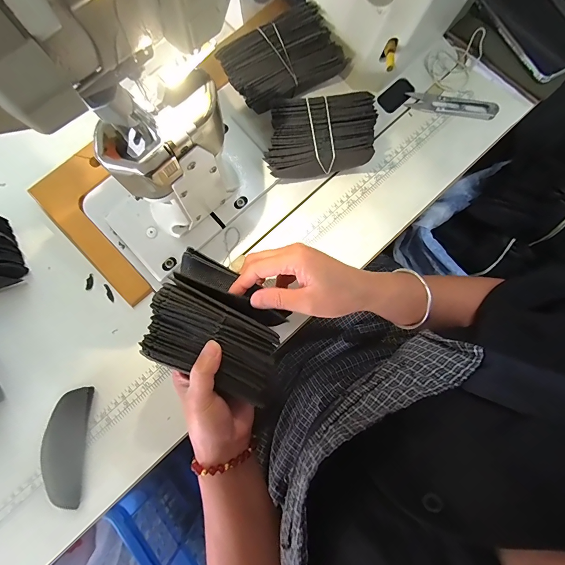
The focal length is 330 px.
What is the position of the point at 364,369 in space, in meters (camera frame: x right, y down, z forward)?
(0.110, 0.116, 0.442)

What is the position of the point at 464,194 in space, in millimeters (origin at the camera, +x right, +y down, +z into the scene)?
(331, -161, 598)

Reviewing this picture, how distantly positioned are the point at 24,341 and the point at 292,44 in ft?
1.516

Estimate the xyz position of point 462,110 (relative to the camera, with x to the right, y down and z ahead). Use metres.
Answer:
(0.237, -0.226, 0.433)

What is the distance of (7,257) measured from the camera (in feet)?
1.263

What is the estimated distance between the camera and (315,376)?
52.9 centimetres

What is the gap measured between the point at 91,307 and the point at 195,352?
176 mm

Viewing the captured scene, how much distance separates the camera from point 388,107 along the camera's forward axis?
1.442 ft

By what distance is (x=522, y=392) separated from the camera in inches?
8.21

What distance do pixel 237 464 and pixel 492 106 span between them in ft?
1.720

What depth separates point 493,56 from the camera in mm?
434

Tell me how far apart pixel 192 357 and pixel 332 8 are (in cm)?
40.5

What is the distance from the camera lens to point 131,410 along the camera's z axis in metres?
0.370

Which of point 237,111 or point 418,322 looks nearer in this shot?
point 418,322

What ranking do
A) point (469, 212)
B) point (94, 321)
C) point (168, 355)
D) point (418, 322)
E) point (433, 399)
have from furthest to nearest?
point (469, 212) → point (94, 321) → point (418, 322) → point (168, 355) → point (433, 399)

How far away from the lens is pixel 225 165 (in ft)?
1.309

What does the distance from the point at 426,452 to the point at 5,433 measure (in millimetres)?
436

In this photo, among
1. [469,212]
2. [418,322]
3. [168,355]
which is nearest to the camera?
[168,355]

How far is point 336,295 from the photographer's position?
0.291 m

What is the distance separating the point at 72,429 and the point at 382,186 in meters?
0.460

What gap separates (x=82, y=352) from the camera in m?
0.381

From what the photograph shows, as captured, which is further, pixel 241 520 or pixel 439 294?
pixel 439 294

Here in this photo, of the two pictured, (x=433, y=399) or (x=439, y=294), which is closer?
(x=433, y=399)
